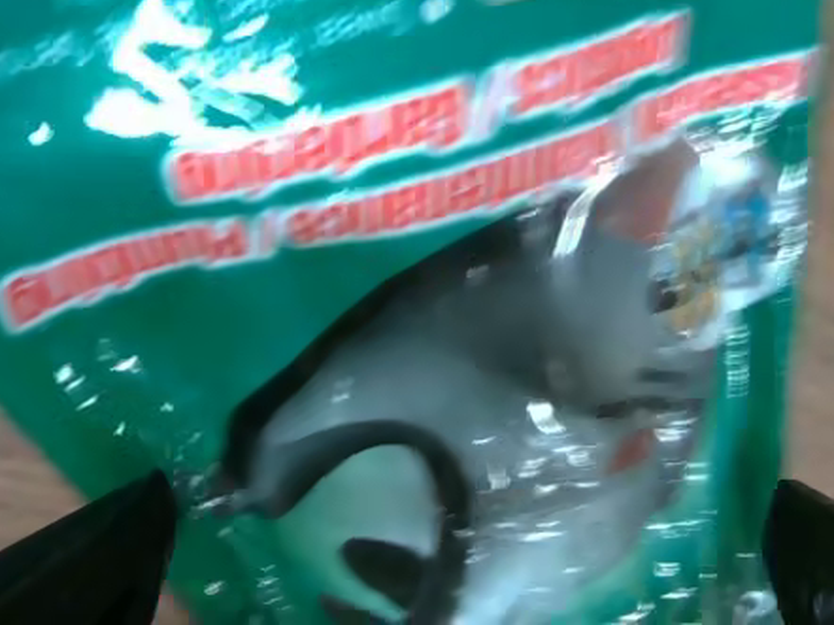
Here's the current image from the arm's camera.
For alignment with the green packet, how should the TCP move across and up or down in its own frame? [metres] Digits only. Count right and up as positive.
[-0.026, 0.034]
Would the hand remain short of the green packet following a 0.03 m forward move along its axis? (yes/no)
yes
